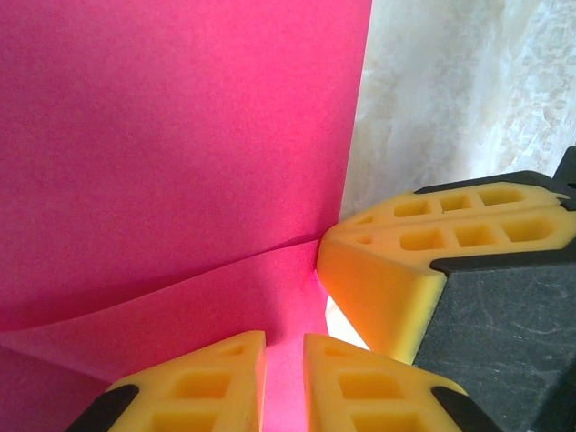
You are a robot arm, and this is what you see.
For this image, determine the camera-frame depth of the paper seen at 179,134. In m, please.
0.068 metres
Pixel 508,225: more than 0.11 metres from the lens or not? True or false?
False
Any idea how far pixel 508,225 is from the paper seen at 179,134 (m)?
0.075 metres
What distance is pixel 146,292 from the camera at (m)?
0.073 metres
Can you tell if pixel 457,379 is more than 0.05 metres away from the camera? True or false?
True
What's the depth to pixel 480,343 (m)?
0.072 metres
